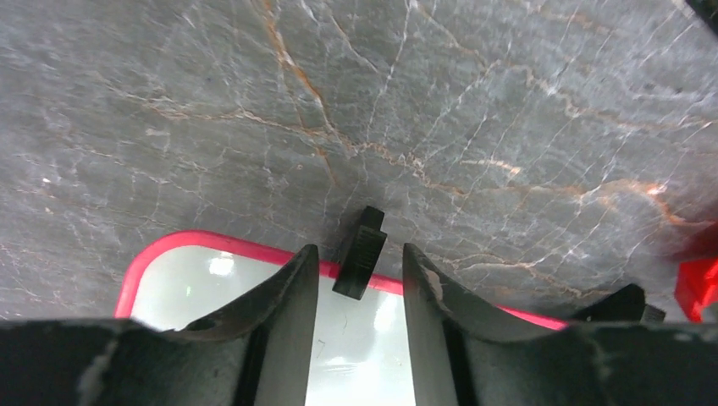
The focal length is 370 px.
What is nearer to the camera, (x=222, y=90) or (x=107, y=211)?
(x=222, y=90)

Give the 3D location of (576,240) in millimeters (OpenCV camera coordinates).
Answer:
(102, 18, 176)

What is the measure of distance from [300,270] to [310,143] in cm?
5.6

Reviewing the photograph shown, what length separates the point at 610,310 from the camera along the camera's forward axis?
0.675ft

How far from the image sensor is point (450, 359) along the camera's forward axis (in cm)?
6.2

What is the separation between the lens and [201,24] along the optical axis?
114 mm

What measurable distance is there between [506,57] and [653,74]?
0.049 meters

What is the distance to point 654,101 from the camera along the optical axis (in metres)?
0.124

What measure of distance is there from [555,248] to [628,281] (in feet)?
0.183

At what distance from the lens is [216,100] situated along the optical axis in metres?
0.133

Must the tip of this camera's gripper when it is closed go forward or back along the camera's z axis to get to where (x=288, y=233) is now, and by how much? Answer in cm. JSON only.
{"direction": "forward", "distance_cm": 3.5}

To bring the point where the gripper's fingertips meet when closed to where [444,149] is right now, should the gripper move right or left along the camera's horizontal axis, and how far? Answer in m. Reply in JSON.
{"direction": "right", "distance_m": 0.033}

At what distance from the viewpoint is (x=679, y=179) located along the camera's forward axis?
0.147 metres

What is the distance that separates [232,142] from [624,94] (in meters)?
0.143

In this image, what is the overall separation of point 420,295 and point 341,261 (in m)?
0.071

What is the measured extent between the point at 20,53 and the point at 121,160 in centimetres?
4.7

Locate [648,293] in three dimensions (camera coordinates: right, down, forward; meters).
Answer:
(0.161, 0.051, 0.206)

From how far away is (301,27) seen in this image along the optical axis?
11.3 centimetres

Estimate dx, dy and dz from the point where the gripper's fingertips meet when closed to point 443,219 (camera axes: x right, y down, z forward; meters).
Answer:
(0.039, -0.011, 0.022)

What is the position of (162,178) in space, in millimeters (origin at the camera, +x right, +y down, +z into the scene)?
(-90, -11, 162)

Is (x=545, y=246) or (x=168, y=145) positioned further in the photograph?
(x=545, y=246)

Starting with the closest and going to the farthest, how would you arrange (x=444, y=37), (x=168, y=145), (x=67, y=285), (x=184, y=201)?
(x=444, y=37)
(x=168, y=145)
(x=184, y=201)
(x=67, y=285)

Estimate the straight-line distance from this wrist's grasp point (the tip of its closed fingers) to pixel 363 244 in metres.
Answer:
0.005

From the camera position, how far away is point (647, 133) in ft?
0.436

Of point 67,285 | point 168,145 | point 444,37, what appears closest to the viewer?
point 444,37

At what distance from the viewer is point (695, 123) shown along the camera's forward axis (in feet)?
0.424

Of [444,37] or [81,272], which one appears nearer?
[444,37]
